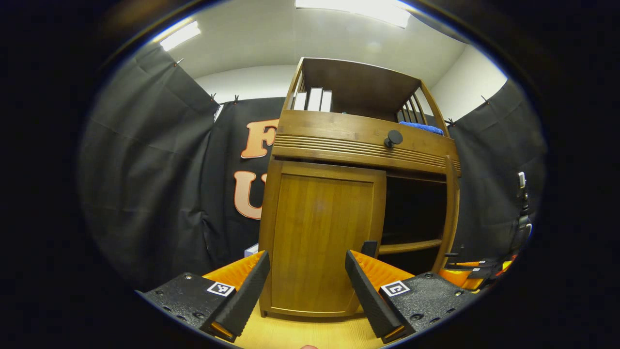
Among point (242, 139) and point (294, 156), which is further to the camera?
point (242, 139)

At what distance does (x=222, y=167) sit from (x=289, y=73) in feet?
5.00

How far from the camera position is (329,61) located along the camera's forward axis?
52.6 centimetres

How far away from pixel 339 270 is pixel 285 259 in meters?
0.14

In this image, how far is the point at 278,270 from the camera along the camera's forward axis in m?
0.31

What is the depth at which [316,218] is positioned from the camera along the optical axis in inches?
13.11

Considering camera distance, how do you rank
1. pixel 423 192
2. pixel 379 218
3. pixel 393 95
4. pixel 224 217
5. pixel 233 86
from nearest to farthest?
pixel 379 218
pixel 423 192
pixel 393 95
pixel 224 217
pixel 233 86

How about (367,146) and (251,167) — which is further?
(251,167)

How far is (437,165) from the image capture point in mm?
318

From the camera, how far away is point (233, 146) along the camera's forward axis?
3.281 ft

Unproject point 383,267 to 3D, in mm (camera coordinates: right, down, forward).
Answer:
(63, 86, 98)

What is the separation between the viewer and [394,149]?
33.8 centimetres

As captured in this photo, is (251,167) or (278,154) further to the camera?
(251,167)

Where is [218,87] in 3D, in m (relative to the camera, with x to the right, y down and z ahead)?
(-1.289, -1.459, 1.571)

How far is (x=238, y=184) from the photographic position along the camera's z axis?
94.9 cm

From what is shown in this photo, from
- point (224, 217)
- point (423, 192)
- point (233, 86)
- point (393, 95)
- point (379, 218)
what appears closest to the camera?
point (379, 218)

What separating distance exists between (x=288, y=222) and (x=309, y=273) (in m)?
0.16

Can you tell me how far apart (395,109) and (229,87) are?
1.97 m

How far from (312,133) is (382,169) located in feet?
0.64

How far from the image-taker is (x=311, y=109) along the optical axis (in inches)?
18.79

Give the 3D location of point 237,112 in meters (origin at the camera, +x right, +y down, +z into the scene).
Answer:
(-0.589, -0.607, 1.077)

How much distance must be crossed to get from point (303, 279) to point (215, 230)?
0.83 meters

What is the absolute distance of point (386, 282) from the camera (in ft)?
0.24
